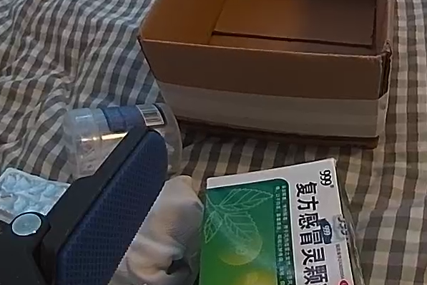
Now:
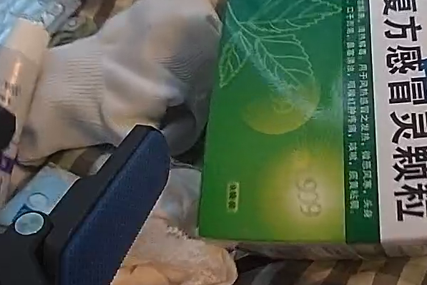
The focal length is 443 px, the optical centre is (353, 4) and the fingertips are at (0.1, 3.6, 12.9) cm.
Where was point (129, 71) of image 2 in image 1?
[145, 239]
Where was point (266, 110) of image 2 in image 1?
[232, 253]
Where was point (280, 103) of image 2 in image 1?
[240, 249]
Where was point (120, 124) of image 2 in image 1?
[141, 271]
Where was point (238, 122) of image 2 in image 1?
[216, 260]
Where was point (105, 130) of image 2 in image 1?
[130, 275]
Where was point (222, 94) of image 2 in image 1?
[207, 247]
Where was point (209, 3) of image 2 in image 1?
[194, 193]
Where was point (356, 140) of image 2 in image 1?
[283, 265]
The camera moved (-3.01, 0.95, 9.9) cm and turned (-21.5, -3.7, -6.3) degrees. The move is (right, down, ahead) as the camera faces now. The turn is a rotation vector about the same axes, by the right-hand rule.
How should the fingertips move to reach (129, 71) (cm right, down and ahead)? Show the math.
In image 1: (145, 239)
Lens distortion: too large to triangulate
Depth ≈ 16.5 cm
Right of the camera ≈ -9.3 cm
Down from the camera ≈ 2.8 cm
Offset = (right, down, depth) − fingertips = (-9.3, 2.8, 16.5) − (0.1, 3.6, 12.9) = (-9.4, -0.8, 3.6) cm
Would closing now pinch that exact spot? no
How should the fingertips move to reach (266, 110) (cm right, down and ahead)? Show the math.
In image 1: (232, 253)
Lens distortion: too large to triangulate
Depth ≈ 11.9 cm
Right of the camera ≈ -2.4 cm
Down from the camera ≈ 3.0 cm
Offset = (right, down, depth) − fingertips = (-2.4, 3.0, 11.9) − (0.1, 3.6, 12.9) = (-2.5, -0.6, -1.0) cm
Would closing now pinch that exact spot? maybe
